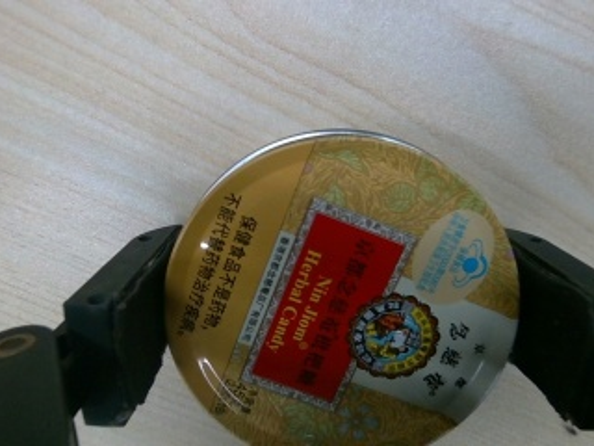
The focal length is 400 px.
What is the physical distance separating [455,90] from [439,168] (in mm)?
39

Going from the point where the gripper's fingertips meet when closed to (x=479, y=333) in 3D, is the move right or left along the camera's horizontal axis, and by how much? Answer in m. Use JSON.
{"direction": "right", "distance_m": 0.023}

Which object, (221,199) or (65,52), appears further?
(65,52)

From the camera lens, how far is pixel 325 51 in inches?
3.62

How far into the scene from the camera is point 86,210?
3.94 inches

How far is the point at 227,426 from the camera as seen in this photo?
0.241ft

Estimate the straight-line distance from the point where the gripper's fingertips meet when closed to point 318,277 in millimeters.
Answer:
46

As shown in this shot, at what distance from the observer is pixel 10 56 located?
0.09 metres

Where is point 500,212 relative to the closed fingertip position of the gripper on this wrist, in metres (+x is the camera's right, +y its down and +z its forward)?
(0.041, -0.009, -0.014)

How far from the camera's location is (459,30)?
91 millimetres

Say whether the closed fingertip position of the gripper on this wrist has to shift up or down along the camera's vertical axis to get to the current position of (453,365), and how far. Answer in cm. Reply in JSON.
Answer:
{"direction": "down", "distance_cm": 1.8}

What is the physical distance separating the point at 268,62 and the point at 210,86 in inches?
0.57

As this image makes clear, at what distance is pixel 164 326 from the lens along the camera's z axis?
0.08m

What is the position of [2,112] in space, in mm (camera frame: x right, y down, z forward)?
(-70, -26, 95)

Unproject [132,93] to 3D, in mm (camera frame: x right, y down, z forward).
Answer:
(-38, -30, 94)

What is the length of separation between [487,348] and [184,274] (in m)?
0.05

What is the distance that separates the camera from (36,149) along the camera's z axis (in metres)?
0.10

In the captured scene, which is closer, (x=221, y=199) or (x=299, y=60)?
(x=221, y=199)

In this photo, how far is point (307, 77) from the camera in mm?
93

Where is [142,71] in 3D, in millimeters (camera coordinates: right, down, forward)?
(-36, -35, 93)

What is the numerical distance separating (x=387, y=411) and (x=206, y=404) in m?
0.03

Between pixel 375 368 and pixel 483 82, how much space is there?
6.9cm

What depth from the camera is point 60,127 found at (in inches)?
3.77

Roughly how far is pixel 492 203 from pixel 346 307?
53mm

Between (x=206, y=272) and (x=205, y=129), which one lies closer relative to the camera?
(x=206, y=272)
